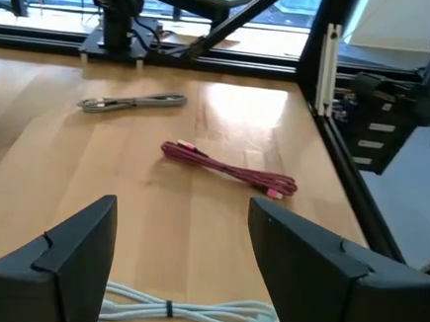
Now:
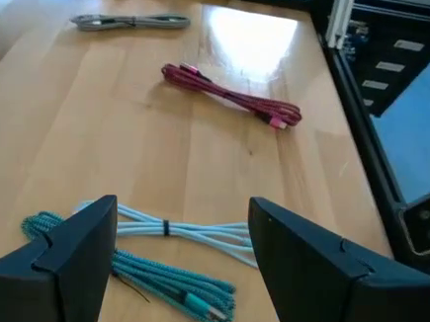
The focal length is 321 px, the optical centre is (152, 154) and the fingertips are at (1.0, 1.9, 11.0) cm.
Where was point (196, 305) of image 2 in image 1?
out of view
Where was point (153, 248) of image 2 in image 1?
out of view
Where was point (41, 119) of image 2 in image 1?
[48, 200]
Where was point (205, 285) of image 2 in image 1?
out of view
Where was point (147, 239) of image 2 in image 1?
[150, 321]
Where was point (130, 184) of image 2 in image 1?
[133, 262]
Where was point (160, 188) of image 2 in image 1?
[163, 266]
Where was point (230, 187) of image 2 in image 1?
[231, 262]
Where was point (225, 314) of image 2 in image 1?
out of view
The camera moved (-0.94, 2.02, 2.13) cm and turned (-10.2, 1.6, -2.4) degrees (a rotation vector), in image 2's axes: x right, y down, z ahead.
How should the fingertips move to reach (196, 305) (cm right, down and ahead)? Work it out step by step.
In image 1: out of view, so can't triangulate
Depth by eye ≈ 22.8 cm
Right of the camera = (x - centre x) * depth / focal length = (196 - 152) * 22.8 / 321 = 3.1 cm
Down from the camera = (y - centre y) * depth / focal length = (305 - 154) * 22.8 / 321 = 10.7 cm
Offset = (right, down, depth) - fingertips = (3.1, 10.7, 22.8) - (1.0, 1.9, 11.0) = (2.1, 8.8, 11.8) cm
If I closed now, would that point be between the fingertips? no
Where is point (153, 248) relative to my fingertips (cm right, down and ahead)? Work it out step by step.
In image 1: out of view, so can't triangulate
Depth by eye ≈ 26.1 cm
Right of the camera = (x - centre x) * depth / focal length = (153 - 152) * 26.1 / 321 = 0.1 cm
Down from the camera = (y - centre y) * depth / focal length = (248 - 154) * 26.1 / 321 = 7.6 cm
Offset = (right, down, depth) - fingertips = (0.1, 7.6, 26.1) - (1.0, 1.9, 11.0) = (-0.9, 5.7, 15.1) cm
If I closed now, would that point be between the fingertips? no
